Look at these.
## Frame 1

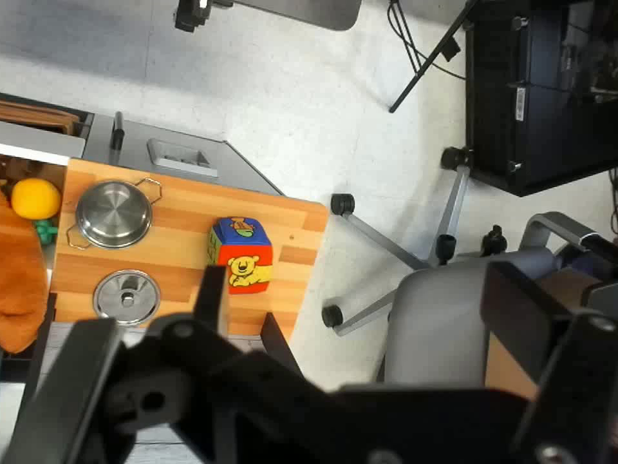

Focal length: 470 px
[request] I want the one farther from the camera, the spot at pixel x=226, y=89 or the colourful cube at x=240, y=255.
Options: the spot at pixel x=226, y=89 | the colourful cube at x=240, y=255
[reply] the spot at pixel x=226, y=89
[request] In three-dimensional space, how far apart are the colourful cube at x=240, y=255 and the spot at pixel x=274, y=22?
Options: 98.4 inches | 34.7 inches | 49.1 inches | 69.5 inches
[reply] 34.7 inches
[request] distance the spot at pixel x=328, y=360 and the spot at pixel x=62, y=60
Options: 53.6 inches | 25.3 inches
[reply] 53.6 inches
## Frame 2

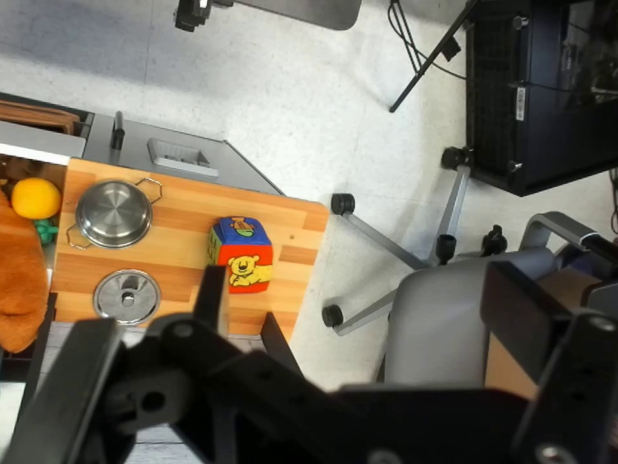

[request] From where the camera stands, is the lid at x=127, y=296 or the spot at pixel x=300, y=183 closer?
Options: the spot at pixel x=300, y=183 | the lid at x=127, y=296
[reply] the lid at x=127, y=296
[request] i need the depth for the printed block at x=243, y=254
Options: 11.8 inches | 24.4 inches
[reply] 24.4 inches
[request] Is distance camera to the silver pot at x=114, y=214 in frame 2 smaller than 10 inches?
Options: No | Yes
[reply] No
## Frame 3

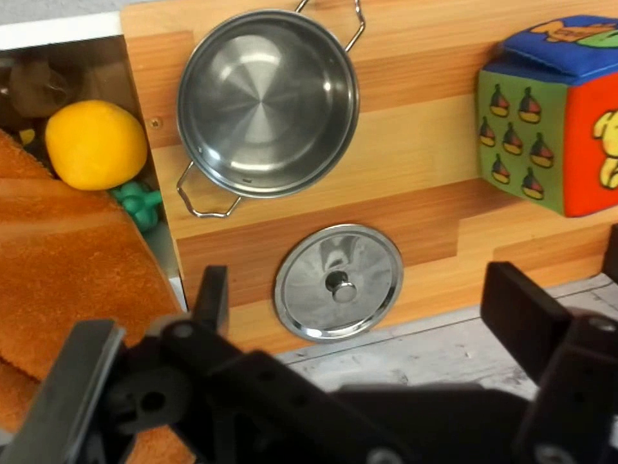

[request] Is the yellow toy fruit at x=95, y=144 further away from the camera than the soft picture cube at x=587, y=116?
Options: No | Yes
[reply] Yes
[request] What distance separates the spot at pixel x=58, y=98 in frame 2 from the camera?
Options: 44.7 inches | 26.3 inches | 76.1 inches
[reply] 44.7 inches
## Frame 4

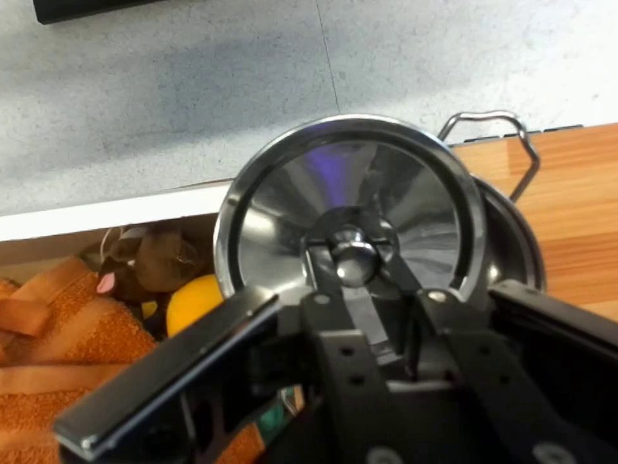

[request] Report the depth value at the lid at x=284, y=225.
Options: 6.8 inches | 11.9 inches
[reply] 6.8 inches
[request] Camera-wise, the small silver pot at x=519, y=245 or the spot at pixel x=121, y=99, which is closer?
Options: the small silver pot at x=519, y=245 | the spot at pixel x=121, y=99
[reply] the small silver pot at x=519, y=245
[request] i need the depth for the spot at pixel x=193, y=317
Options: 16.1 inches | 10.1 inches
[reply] 10.1 inches
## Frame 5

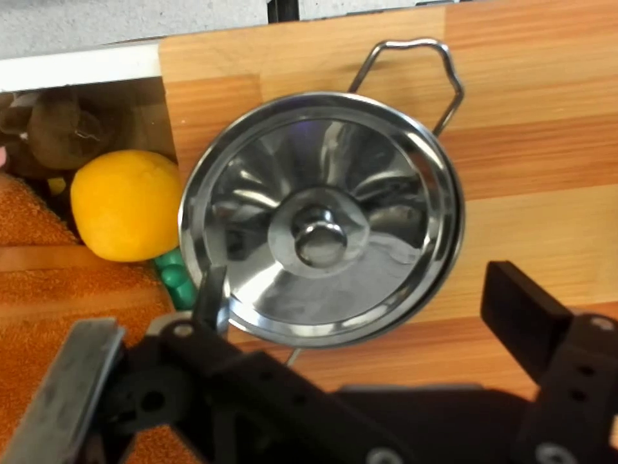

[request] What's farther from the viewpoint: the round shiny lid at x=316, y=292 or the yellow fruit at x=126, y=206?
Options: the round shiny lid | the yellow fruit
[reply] the yellow fruit
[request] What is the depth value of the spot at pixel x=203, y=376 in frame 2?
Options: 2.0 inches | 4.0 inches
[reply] 4.0 inches
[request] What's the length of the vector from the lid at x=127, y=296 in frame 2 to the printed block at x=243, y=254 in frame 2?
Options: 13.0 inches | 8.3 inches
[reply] 8.3 inches
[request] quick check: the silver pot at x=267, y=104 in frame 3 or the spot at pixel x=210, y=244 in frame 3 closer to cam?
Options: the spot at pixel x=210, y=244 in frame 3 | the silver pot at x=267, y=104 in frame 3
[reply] the silver pot at x=267, y=104 in frame 3
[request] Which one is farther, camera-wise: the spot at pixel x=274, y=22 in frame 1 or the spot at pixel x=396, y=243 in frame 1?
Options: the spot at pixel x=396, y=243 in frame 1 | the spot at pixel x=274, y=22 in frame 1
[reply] the spot at pixel x=396, y=243 in frame 1
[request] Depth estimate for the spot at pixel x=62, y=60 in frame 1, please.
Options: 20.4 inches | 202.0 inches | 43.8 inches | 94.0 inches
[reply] 43.8 inches
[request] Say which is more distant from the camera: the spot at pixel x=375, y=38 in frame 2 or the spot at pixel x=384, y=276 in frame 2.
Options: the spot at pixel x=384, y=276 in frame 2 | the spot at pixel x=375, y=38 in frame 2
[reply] the spot at pixel x=384, y=276 in frame 2
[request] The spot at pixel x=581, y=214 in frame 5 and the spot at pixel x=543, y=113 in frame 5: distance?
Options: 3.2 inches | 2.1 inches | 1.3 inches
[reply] 2.1 inches
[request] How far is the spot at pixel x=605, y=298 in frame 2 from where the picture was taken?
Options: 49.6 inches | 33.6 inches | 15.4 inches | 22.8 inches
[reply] 33.6 inches
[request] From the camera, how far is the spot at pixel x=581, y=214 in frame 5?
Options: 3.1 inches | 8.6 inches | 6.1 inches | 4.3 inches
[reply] 8.6 inches
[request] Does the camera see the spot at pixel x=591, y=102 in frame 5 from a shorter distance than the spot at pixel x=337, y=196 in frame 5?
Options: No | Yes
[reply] No
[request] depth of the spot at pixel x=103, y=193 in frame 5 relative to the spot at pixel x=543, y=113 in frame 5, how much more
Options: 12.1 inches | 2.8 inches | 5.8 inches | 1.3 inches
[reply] 1.3 inches
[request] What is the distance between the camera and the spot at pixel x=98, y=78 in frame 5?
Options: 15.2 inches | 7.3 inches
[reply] 7.3 inches
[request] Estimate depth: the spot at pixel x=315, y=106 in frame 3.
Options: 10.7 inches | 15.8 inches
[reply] 10.7 inches
